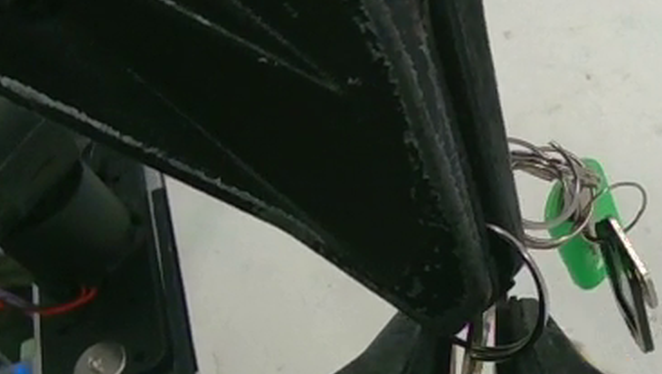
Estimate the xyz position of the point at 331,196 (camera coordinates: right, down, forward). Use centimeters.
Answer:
(0.1, 0.1, 10.6)

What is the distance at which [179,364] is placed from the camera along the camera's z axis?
440mm

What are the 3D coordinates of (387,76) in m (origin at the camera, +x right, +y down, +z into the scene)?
(0.007, -0.013, 0.091)

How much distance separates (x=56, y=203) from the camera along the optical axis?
0.446 m

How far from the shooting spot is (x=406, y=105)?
9.2cm

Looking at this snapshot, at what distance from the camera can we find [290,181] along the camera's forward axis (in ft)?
0.357

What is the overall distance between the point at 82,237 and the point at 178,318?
68 millimetres

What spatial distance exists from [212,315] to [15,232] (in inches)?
4.18

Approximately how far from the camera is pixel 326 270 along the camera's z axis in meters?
0.445

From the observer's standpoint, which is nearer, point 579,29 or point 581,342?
point 581,342

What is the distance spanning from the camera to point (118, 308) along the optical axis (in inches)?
18.44

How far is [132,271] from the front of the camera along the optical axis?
48.1 cm

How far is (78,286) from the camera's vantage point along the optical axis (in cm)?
47.9

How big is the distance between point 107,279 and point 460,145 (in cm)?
41.3

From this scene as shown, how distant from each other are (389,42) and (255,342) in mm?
358

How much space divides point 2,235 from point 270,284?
5.21 inches

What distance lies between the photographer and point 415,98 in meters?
0.093

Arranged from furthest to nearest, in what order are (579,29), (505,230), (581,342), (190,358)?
(579,29) → (190,358) → (581,342) → (505,230)

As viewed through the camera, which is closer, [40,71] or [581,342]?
[40,71]

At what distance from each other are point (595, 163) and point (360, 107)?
0.354 meters

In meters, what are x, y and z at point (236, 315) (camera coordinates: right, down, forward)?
(-0.050, 0.071, 0.448)

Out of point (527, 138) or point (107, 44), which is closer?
point (107, 44)

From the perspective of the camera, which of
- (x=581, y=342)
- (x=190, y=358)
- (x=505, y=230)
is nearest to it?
(x=505, y=230)
